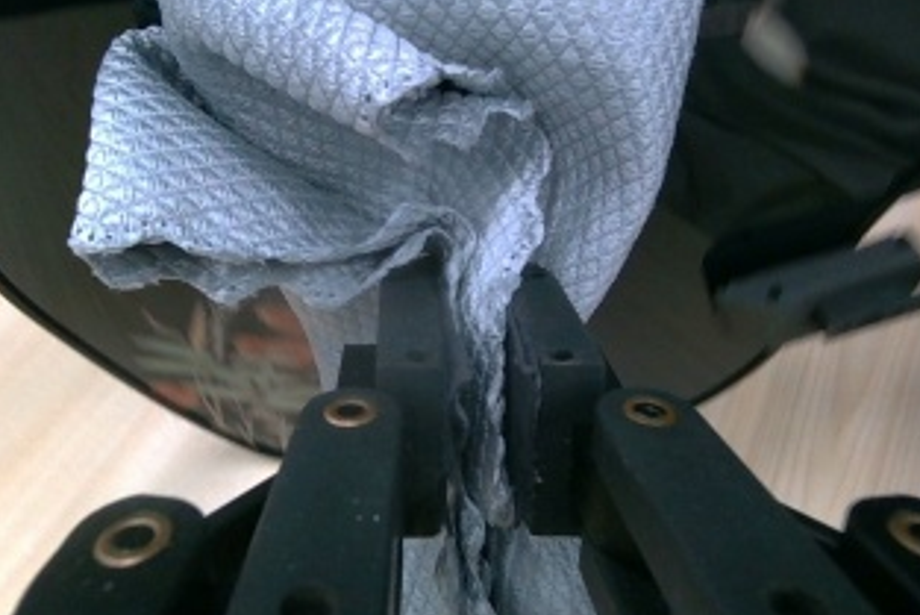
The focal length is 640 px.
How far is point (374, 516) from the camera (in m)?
0.056
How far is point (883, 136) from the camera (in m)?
0.121
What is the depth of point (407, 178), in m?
0.095
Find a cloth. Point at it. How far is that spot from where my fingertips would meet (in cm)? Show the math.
Where the fingertips would meet: at (457, 313), depth ≈ 11.4 cm
Cloth: at (392, 101), depth ≈ 7.6 cm
Forward = object depth − fingertip depth = 7.6 − 11.4 = -3.8 cm
Right of the fingertips ≈ -1.1 cm
Down from the fingertips ≈ -2.8 cm
Distance = √(forward² + right² + down²) = √((-3.8)² + (-1.1)² + (-2.8)²) = 4.8 cm
